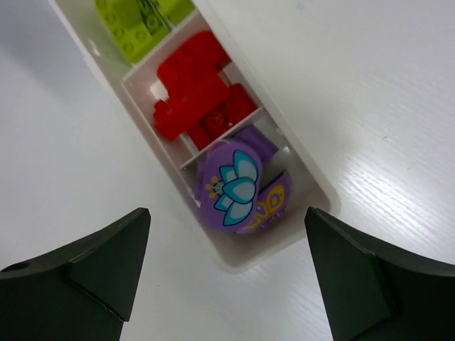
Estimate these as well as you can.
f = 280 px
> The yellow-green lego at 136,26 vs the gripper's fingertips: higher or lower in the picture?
The yellow-green lego at 136,26 is higher in the picture.
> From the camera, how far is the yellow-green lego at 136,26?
Close to 241 mm.
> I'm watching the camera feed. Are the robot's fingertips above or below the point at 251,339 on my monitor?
The robot's fingertips appear above the point at 251,339 in the image.
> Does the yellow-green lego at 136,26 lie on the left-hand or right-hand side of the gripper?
From what I can see, left.
